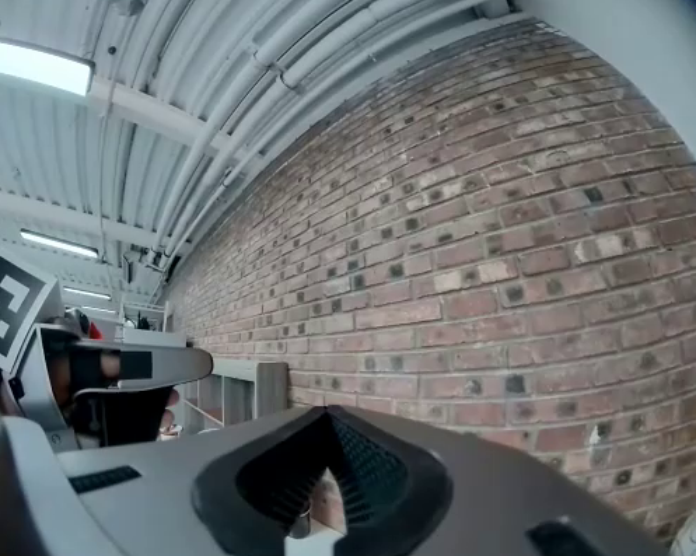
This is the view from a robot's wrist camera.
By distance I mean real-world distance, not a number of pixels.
[request] Could you work out the distance between the spot at pixel 163,355 and the spot at pixel 455,188?
[reply] 25.3 in
[request] So how far away from us is the spot at pixel 163,355 in this picture?
[reply] 4.2 in
[request] The spot at pixel 317,360 vs the spot at pixel 378,373, which is nearer the lens?
[reply] the spot at pixel 378,373
[request] How much more distant from the viewpoint is the spot at pixel 195,427 than the spot at pixel 455,188?
[reply] 15.4 in
[request] Tell me how far into the scene the spot at pixel 322,122 sits, measured from the camera.
[reply] 40.3 in
[request] Any idea how far the spot at pixel 322,122 is from the spot at pixel 195,427?
[reply] 75.8 in
[request] distance camera the spot at pixel 277,255
[reply] 36.0 in
